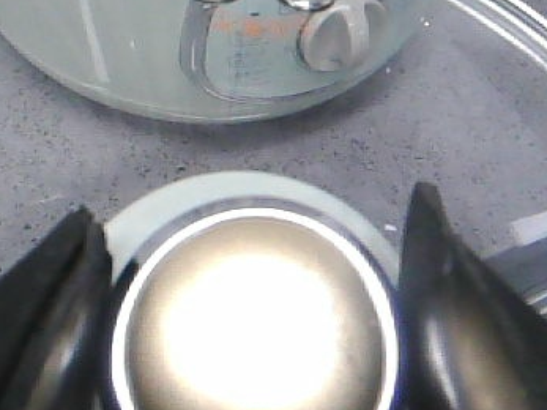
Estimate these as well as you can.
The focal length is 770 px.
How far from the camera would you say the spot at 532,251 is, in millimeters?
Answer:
The spot at 532,251 sits about 369 mm away.
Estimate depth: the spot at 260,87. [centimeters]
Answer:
Close to 32.8 cm.
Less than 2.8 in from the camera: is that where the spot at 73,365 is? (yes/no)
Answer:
No.
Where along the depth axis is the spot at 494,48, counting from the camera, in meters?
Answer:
The depth is 0.415 m.
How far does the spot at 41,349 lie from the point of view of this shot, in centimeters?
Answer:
It's about 9.0 cm away.
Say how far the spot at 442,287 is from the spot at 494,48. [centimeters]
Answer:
Approximately 34.0 cm.
